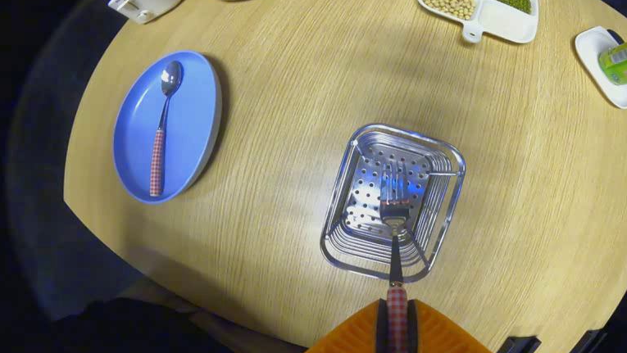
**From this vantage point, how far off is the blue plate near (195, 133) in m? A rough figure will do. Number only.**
0.30

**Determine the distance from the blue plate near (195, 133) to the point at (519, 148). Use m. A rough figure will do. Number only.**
0.36

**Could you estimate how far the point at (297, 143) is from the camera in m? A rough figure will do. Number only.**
0.27

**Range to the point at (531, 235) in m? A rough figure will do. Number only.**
0.21

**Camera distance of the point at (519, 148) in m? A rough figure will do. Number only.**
0.22

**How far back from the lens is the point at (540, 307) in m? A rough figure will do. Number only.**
0.20

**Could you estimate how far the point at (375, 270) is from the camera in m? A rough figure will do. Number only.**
0.25

